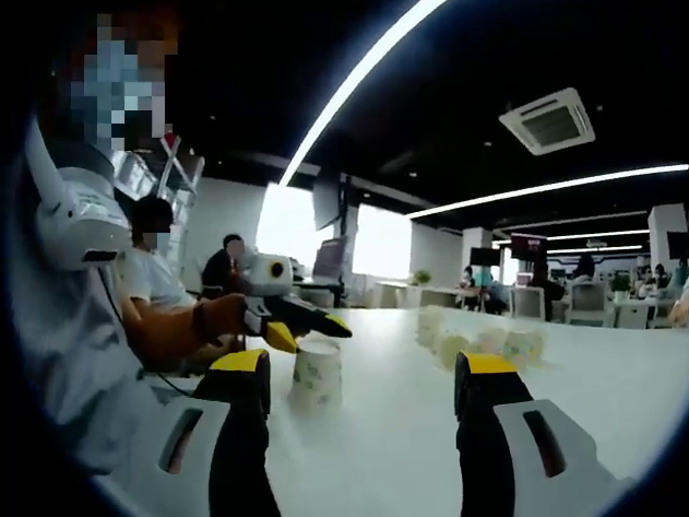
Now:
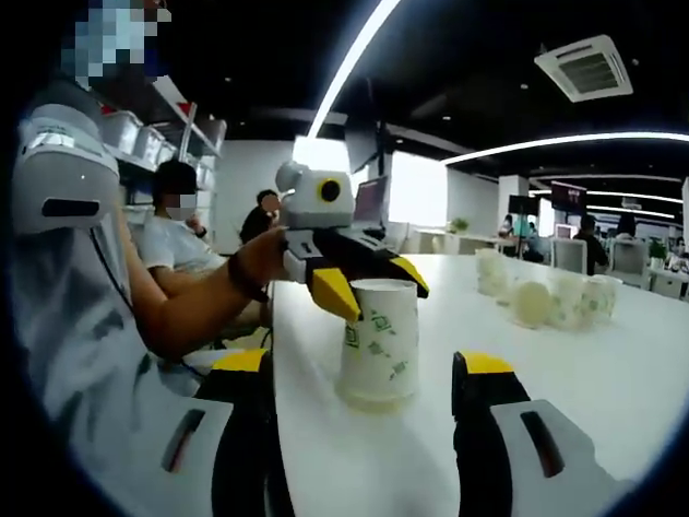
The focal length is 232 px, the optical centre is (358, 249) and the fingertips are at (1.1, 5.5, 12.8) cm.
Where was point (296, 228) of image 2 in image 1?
[252, 295]
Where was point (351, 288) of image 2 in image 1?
[294, 341]
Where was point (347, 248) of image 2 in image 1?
[290, 309]
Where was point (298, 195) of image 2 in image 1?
[254, 271]
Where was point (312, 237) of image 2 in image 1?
[263, 302]
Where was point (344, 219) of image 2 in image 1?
[286, 290]
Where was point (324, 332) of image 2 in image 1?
[279, 368]
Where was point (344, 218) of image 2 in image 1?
[286, 289]
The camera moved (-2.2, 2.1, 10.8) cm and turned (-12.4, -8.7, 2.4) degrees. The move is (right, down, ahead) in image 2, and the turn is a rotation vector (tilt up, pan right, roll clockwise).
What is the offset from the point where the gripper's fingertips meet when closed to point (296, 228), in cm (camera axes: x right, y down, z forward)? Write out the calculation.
Match in image 1: (252, 295)
Lens distortion: too large to triangulate
Depth by eye ≈ 23.4 cm
Right of the camera ≈ -6.5 cm
Down from the camera ≈ -2.1 cm
Offset = (right, down, depth) - fingertips = (-6.5, -2.1, 23.4) - (1.1, 5.5, 12.8) = (-7.6, -7.6, 10.6) cm
Between the fingers? no
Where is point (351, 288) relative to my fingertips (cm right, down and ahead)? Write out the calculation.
Match in image 1: (294, 341)
Lens distortion: too large to triangulate
Depth by eye ≈ 16.3 cm
Right of the camera = (x - centre x) · depth / focal length = (351 - 358) · 16.3 / 232 = -0.5 cm
Down from the camera = (y - centre y) · depth / focal length = (288 - 249) · 16.3 / 232 = 2.7 cm
Offset = (right, down, depth) - fingertips = (-0.5, 2.7, 16.3) - (1.1, 5.5, 12.8) = (-1.6, -2.8, 3.5) cm
Between the fingers? no
